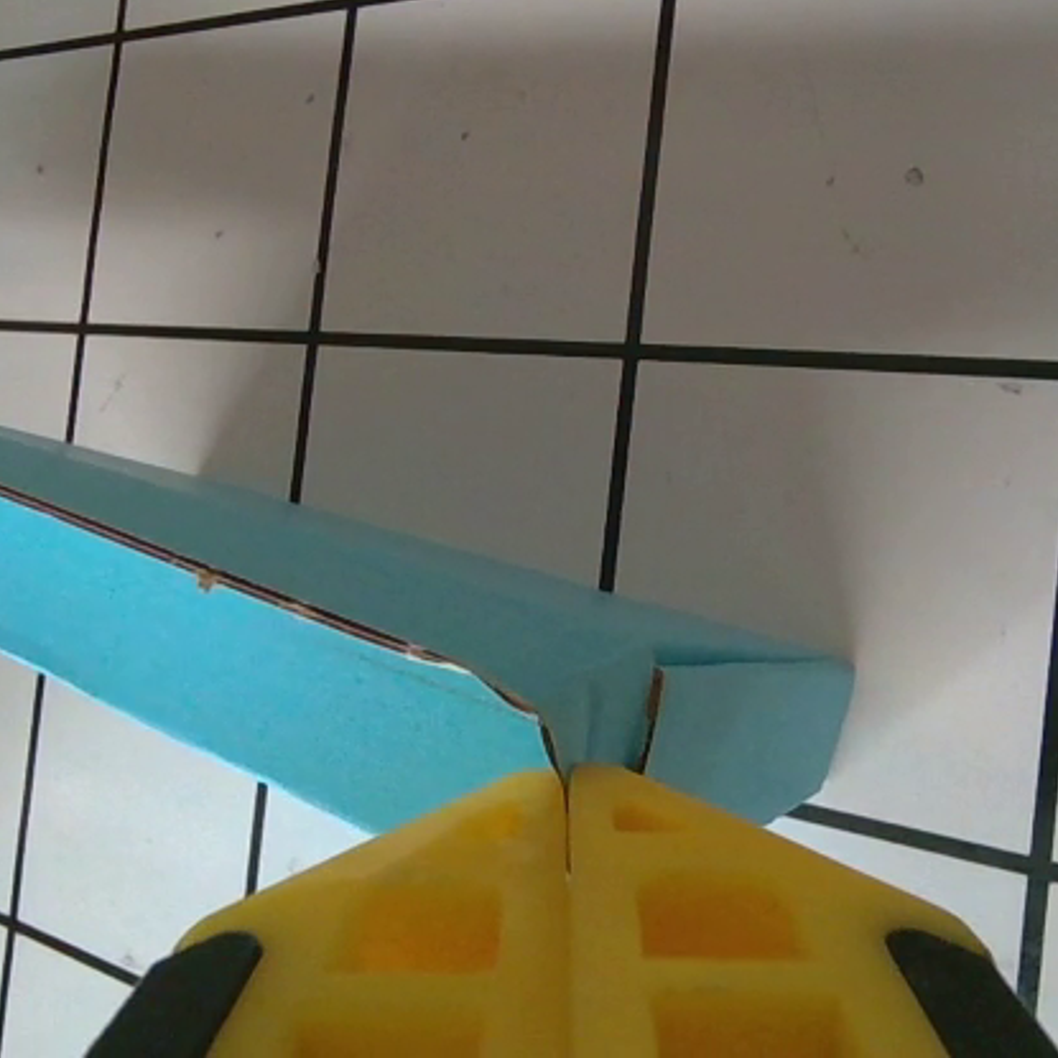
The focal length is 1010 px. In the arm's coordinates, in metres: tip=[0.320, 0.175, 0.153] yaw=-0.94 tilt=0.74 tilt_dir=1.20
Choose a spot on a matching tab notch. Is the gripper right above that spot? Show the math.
Matching tab notch: pixel (600, 715)
Where the gripper would land: (741, 746)
Gap right in the image: about 0.001 m
Gap up in the image: about 0.010 m
Image right, in the arm's axes = (cos(yaw), sin(yaw)) = (cos(-0.94), sin(-0.94)) = (0.590, -0.808)
Image up, in the arm's axes = (-sin(yaw), cos(yaw)) = (0.808, 0.590)
Move = gap right * image right + gap up * image up = 0.001 * (0.590, -0.808) + 0.010 * (0.808, 0.590) = (0.009, 0.005) m
New position = tip + move = (0.320, 0.175) + (0.009, 0.005) = (0.329, 0.180) m
Length of the move = sqrt(0.009^2 + 0.005^2) = 0.010 m
Lined up (within 0.02 m)? 0.010 < 0.02, so yes
